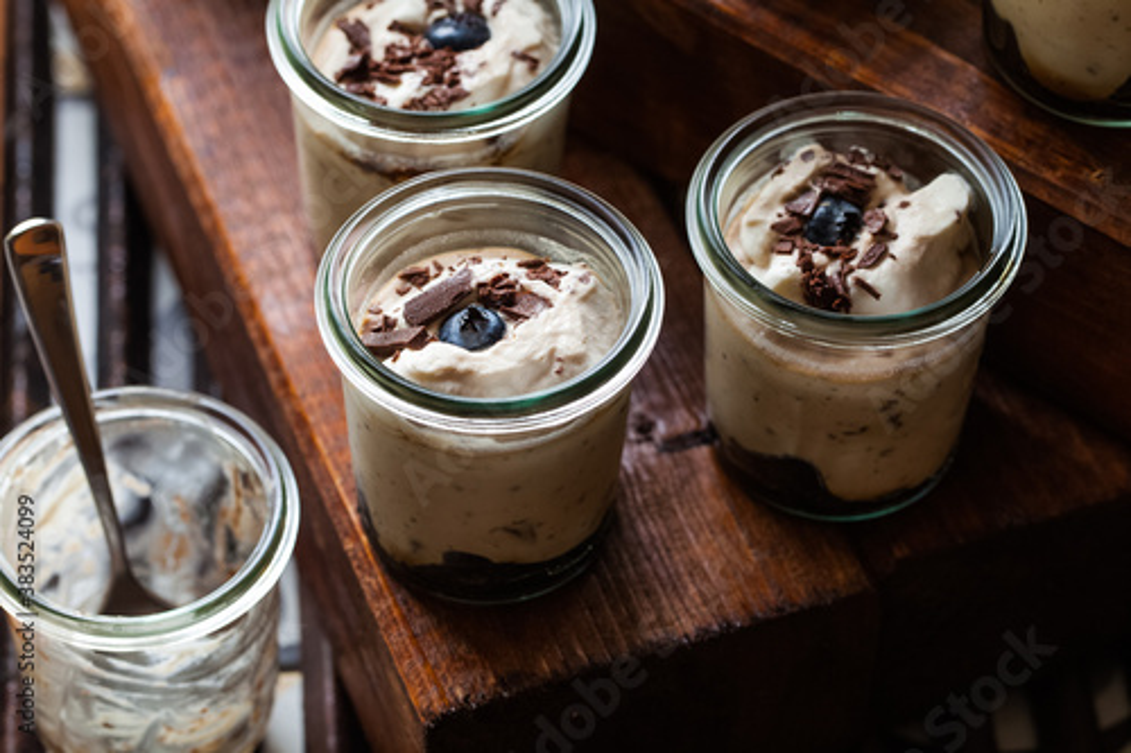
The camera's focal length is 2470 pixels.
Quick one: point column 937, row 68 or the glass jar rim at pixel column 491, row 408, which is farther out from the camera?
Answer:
Point column 937, row 68, by depth.
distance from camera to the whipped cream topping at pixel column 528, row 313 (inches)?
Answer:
19.8 in or so.
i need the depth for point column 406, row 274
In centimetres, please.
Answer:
Point column 406, row 274 sits about 52.0 cm away.
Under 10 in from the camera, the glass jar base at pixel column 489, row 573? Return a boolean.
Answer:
false
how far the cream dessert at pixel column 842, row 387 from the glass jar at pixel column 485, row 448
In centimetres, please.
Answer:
I get 7.7 cm.
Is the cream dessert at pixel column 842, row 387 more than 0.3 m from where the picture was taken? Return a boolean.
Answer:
true
